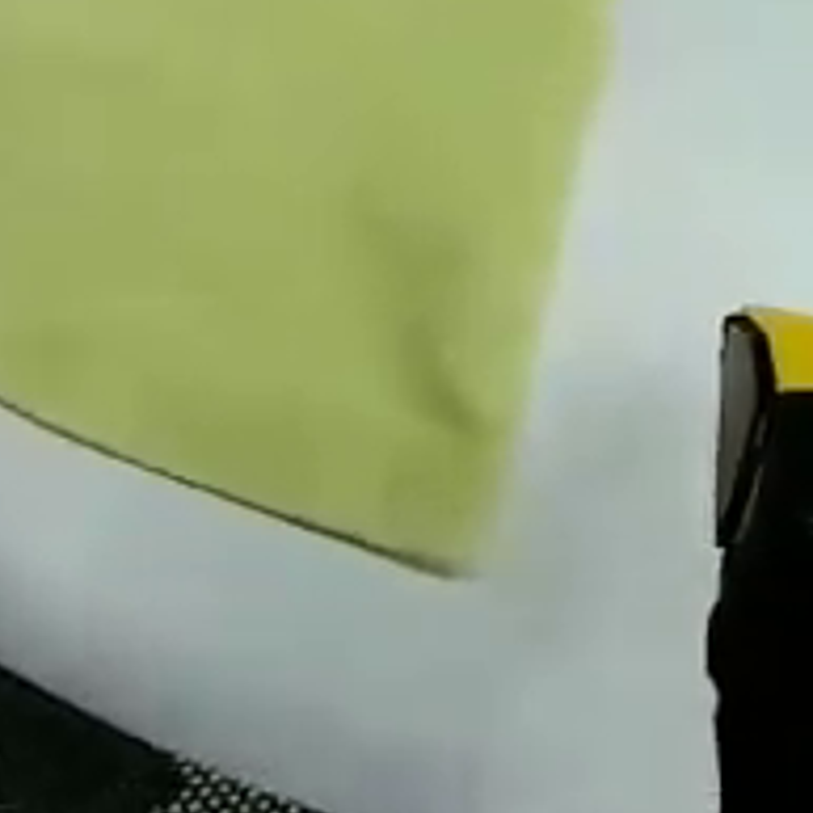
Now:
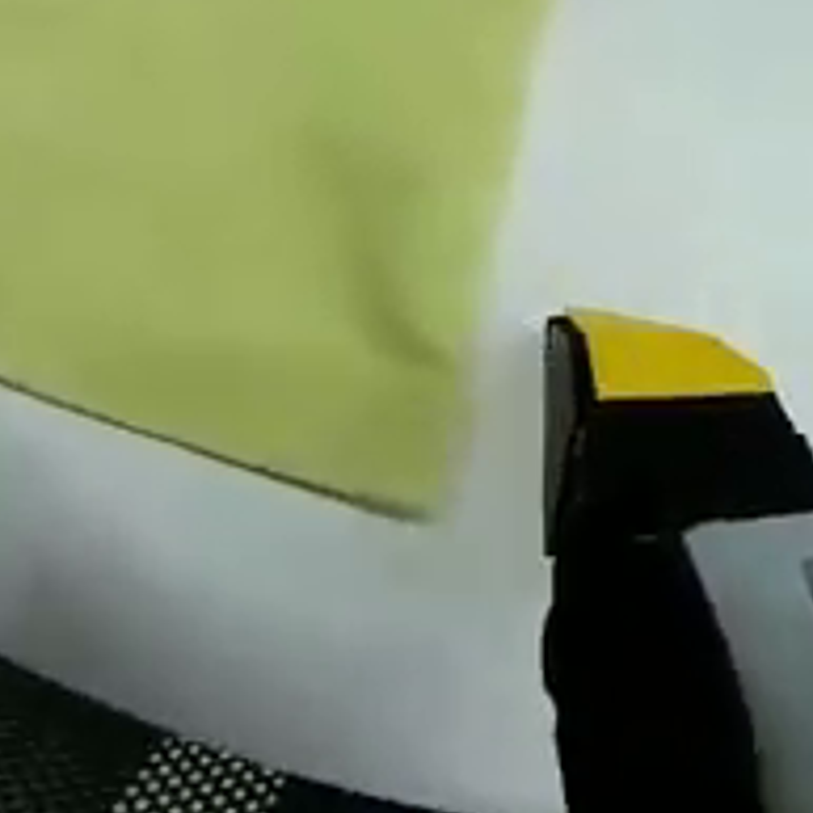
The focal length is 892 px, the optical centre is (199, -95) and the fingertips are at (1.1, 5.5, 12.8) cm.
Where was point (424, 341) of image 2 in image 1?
[469, 407]
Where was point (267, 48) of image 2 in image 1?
[326, 124]
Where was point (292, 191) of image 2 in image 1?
[342, 258]
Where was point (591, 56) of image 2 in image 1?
[639, 138]
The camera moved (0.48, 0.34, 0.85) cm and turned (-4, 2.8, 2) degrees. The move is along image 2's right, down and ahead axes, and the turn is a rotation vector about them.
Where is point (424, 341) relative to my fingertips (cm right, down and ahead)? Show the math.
Match in image 1: (469, 407)
Lens distortion: too large to triangulate
Depth ≈ 12.1 cm
Right of the camera ≈ 3.4 cm
Down from the camera ≈ 6.6 cm
From the fingertips = (right, down, depth) - fingertips = (3.4, 6.6, 12.1) - (1.1, 5.5, 12.8) = (2.3, 1.1, -0.7) cm
Is that point where the fingertips would close? maybe
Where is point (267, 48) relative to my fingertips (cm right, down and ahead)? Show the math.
Match in image 1: (326, 124)
Lens distortion: too large to triangulate
Depth ≈ 15.3 cm
Right of the camera = (x - centre x) * depth / focal length = (267 - 199) * 15.3 / 892 = 1.2 cm
Down from the camera = (y - centre y) * depth / focal length = (48 - (-95)) * 15.3 / 892 = 2.5 cm
From the fingertips = (right, down, depth) - fingertips = (1.2, 2.5, 15.3) - (1.1, 5.5, 12.8) = (0.1, -3.0, 2.5) cm
Is that point where the fingertips would close? no
